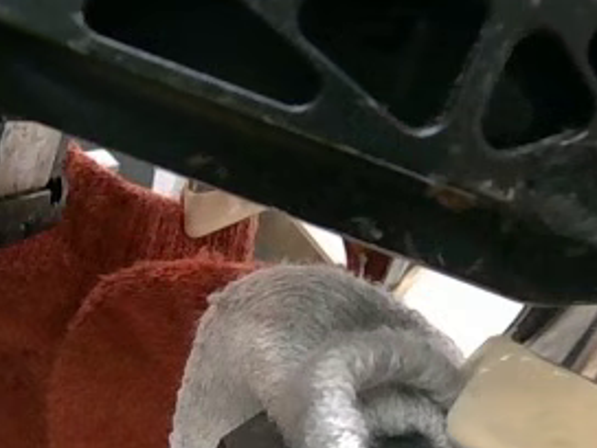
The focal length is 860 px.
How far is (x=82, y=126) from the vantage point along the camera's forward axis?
66mm

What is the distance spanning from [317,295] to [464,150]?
0.085 feet

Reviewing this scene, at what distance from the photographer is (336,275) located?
0.286ft

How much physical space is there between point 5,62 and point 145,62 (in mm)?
12

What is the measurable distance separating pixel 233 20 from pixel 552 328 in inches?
1.51

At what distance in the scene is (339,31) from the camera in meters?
0.066

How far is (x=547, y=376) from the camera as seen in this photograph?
79mm

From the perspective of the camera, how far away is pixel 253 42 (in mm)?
67

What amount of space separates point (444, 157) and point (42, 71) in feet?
0.099

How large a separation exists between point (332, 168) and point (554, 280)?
20 millimetres

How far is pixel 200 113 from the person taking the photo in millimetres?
68

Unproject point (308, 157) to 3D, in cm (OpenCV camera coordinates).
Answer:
(0.1, -0.5, 6.8)

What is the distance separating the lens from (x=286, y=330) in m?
0.084

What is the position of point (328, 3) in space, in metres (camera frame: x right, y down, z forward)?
(0.002, -0.016, 0.065)

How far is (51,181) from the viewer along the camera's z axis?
0.093 metres

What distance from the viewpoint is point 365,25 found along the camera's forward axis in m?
0.065

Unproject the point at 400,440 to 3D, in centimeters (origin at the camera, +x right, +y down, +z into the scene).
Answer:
(0.9, 1.9, 7.4)
